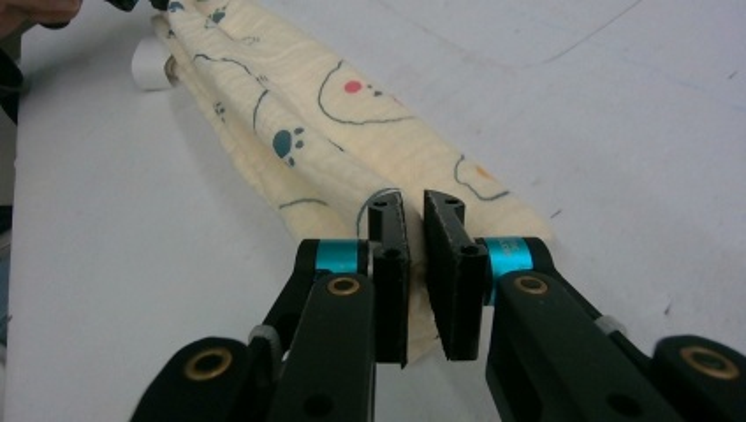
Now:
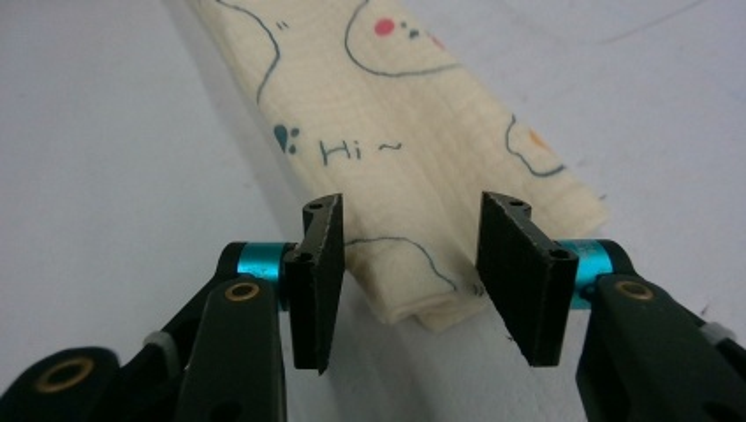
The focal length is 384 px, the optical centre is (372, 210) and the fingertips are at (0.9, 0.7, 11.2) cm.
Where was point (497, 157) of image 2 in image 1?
[447, 186]
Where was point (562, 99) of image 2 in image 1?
[513, 124]
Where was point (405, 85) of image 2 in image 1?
[369, 130]
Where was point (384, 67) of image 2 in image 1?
[351, 117]
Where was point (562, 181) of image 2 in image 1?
[507, 204]
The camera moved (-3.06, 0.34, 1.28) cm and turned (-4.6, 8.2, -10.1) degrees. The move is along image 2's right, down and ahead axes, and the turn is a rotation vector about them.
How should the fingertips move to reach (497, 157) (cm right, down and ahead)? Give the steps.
In image 1: (447, 186)
Lens distortion: small
Corrected for the turn = (447, 186) rotated by (4.6, -8.2, 10.1) degrees = (397, 164)
Disparity in x = 397 − 497 = -100 px
Pixels from centre = 397 − 372 = 25 px
Depth = (focal length × move right − pixels from centre × move ahead) / disparity = (384 × (-3.06) − 25 × 1.28) / (-100) = (-1175.04 − 32) / (-100) = -1207.04 / (-100) = 12.1 cm
Right of the camera = (x − centre x) × depth / focal length = (497 − 372) × 12.1 / 384 = 3.9 cm
Down from the camera = (y − centre y) × depth / focal length = (157 − 210) × 12.1 / 384 = -1.7 cm
Offset = (right, down, depth) − fingertips = (3.9, -1.7, 12.1) − (0.9, 0.7, 11.2) = (3.0, -2.4, 0.9) cm
Would the fingertips close on that exact spot? no
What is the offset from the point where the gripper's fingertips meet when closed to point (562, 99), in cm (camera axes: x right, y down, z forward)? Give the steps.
In image 1: (513, 124)
Lens distortion: small
Corrected for the turn = (513, 124) rotated by (4.6, -8.2, 10.1) degrees = (471, 117)
Disparity in x = 471 − 562 = -91 px
Pixels from centre = 471 − 372 = 99 px
Depth = (focal length × move right − pixels from centre × move ahead) / disparity = (384 × (-3.06) − 99 × 1.28) / (-91) = (-1175.04 − 126.72) / (-91) = -1301.76 / (-91) = 14.3 cm
Right of the camera = (x − centre x) × depth / focal length = (562 − 372) × 14.3 / 384 = 7.1 cm
Down from the camera = (y − centre y) × depth / focal length = (99 − 210) × 14.3 / 384 = -4.1 cm
Offset = (right, down, depth) − fingertips = (7.1, -4.1, 14.3) − (0.9, 0.7, 11.2) = (6.2, -4.8, 3.1) cm
Would the fingertips close on that exact spot? no
